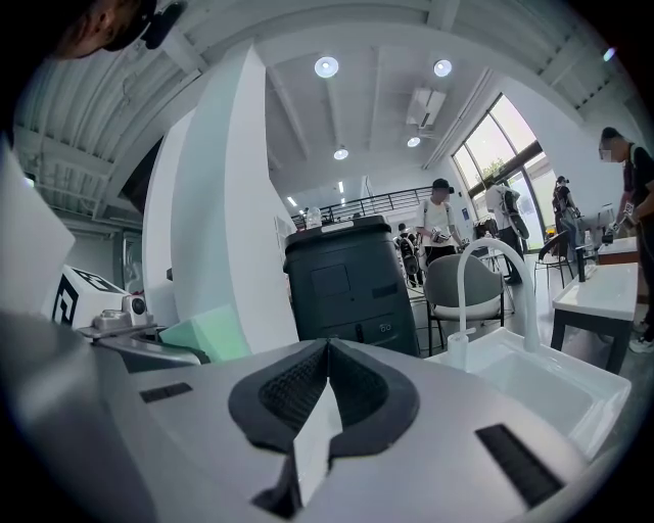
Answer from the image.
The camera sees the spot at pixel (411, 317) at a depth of 0.64 m.
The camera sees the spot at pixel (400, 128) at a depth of 4.12 m.
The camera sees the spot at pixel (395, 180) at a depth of 5.79 m.
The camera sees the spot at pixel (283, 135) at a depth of 4.23 m.
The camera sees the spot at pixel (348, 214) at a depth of 6.29 m.
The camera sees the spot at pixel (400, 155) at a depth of 5.54 m.
